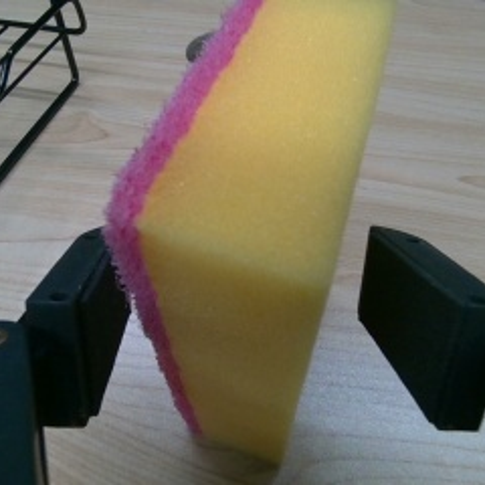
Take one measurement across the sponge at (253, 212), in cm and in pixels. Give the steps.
Actual size ≈ 2.8 cm
Endpoints: (118, 179), (340, 233)
Apparent size = √((340 − 118)² + (233 − 179)²) = 228 px
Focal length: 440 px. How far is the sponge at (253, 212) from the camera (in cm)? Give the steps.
Depth = focal length × actual size / apparent size = 440 × 2.8 / 228 = 5.4 cm
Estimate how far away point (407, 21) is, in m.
0.28
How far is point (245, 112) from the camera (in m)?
0.06
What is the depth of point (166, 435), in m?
0.14
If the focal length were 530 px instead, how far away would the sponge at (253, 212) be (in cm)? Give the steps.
Depth = focal length × actual size / apparent size = 530 × 2.8 / 228 = 6.5 cm
